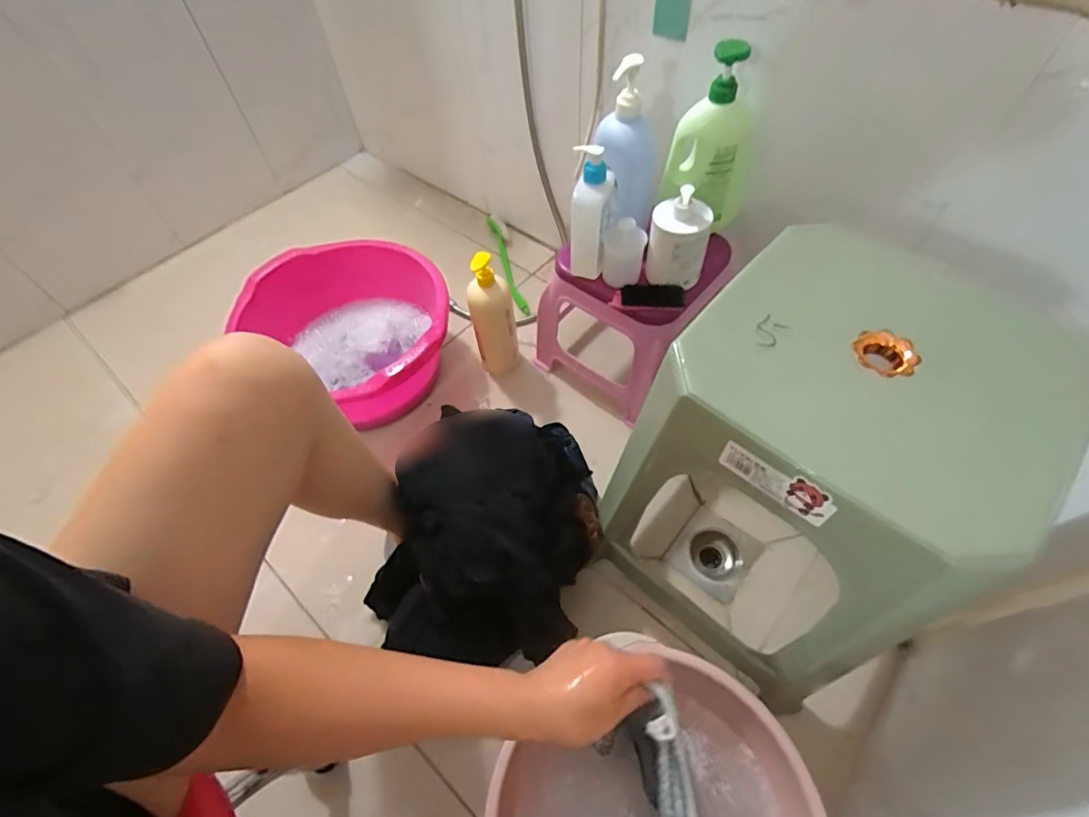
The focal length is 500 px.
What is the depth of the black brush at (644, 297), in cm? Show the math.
Edges: (614, 296), (684, 296)
Physical size across the view ≈ 10.5 cm
Size in the image = 684 - 614 = 70 px
Depth = focal length * physical size / size in the image = 500 * 10.5 / 70 = 75.0 cm
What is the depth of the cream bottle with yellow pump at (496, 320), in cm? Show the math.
Edges: (478, 252), (506, 373)
Physical size across the view ≈ 24.0 cm
Size in the image = sqrt((506 - 478)^2 + (373 - 252)^2) = 124 px
Depth = focal length * physical size / size in the image = 500 * 24.0 / 124 = 96.8 cm
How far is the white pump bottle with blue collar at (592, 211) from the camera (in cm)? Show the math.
Edges: (595, 145), (589, 280)
Physical size across the view ≈ 19.9 cm
Size in the image = sqrt((595 - 589)^2 + (280 - 145)^2) = 135 px
Depth = focal length * physical size / size in the image = 500 * 19.9 / 135 = 73.7 cm
